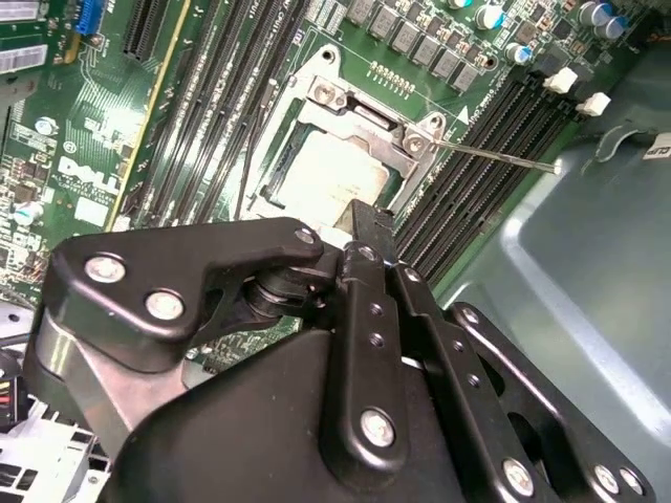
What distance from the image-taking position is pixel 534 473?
69 mm

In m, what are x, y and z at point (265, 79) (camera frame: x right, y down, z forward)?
(-0.029, -0.071, 0.172)

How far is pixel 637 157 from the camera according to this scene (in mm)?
166

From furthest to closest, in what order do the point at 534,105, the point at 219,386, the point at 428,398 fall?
the point at 534,105 > the point at 428,398 > the point at 219,386

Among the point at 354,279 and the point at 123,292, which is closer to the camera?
the point at 123,292

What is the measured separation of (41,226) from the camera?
0.20 metres

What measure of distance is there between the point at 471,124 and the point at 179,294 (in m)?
0.16

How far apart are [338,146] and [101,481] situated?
0.609 feet

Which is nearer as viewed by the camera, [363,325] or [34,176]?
[363,325]

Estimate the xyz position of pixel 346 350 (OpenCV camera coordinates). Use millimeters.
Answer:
(2, 19, 77)

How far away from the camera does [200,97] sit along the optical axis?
173mm

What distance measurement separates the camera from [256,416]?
0.206ft

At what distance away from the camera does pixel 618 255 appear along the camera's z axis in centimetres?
15.8

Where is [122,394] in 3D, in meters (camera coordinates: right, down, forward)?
(-0.032, 0.022, 0.063)

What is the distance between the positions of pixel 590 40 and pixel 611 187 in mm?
63

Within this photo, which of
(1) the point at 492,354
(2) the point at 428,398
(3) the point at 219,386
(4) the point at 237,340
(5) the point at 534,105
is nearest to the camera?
(3) the point at 219,386

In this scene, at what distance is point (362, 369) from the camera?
74 mm

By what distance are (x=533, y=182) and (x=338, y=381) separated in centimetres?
17.8

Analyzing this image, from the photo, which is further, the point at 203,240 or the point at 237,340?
the point at 237,340

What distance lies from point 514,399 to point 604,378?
0.203ft

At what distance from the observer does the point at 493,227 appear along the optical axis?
0.715 feet

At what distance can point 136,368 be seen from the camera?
0.219ft

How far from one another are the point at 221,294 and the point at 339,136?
10.8cm
